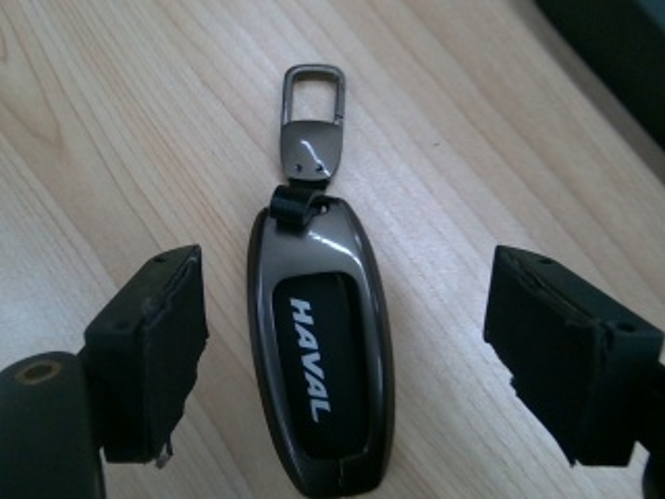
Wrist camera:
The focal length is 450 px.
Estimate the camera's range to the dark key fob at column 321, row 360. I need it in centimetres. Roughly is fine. 13 centimetres
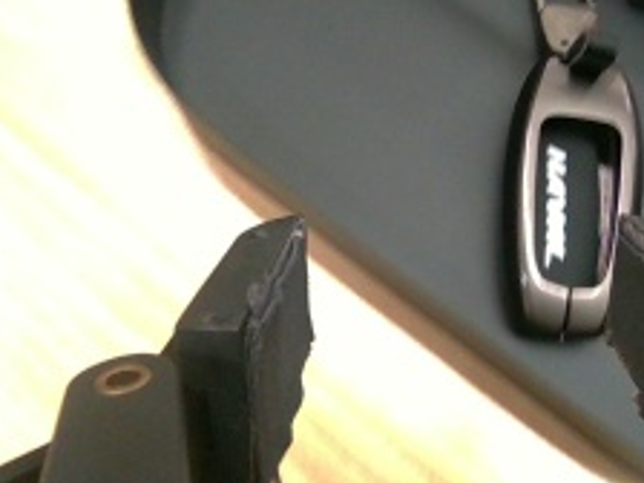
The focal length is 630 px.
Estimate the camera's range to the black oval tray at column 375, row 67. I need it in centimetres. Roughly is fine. 22 centimetres
